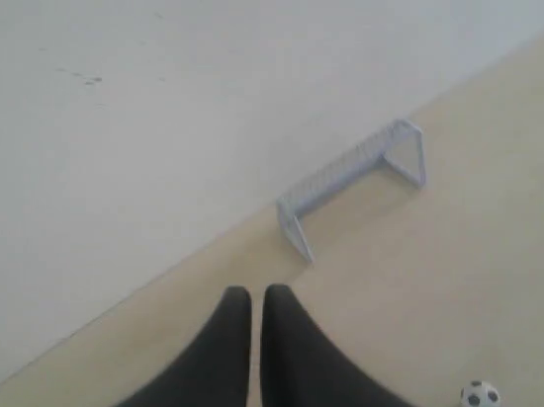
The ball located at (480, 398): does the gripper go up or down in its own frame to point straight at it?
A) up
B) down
B)

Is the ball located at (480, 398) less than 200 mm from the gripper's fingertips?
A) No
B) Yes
A)

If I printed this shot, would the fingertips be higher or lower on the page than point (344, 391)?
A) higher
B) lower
A)

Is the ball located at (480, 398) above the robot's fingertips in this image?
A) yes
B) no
B)

